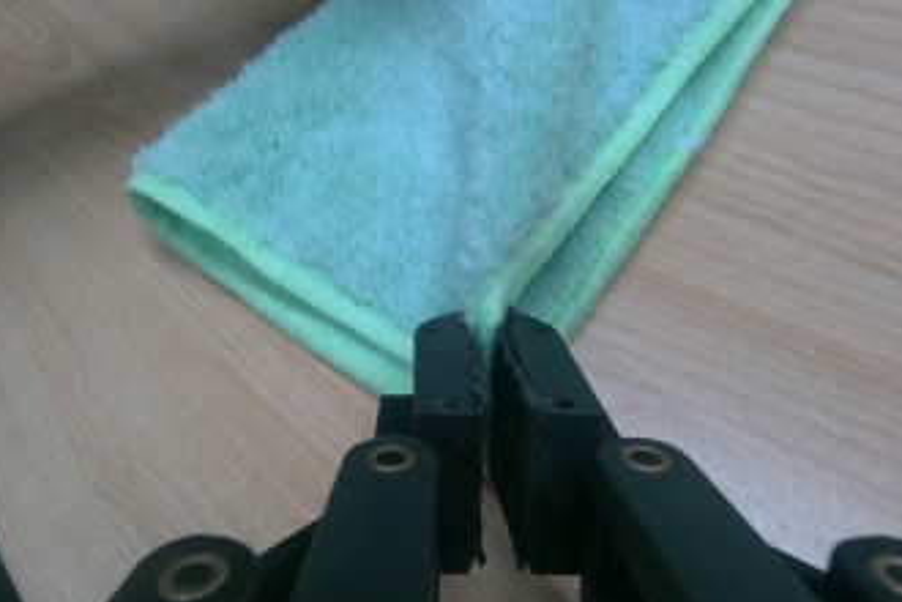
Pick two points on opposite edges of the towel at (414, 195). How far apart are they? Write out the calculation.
True size: about 12.9 cm
Opposite edges: (129, 195), (665, 195)
Size in pixels = 665 - 129 = 536 px
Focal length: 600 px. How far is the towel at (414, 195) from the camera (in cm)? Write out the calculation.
Distance from the camera = focal length * true size / size in pixels = 600 * 12.9 / 536 = 14.4 cm
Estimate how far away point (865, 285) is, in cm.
11.3
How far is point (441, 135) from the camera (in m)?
0.157
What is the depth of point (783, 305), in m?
0.114
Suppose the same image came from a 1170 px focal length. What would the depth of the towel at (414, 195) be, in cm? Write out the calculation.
Distance from the camera = focal length * true size / size in pixels = 1170 * 12.9 / 536 = 28.2 cm
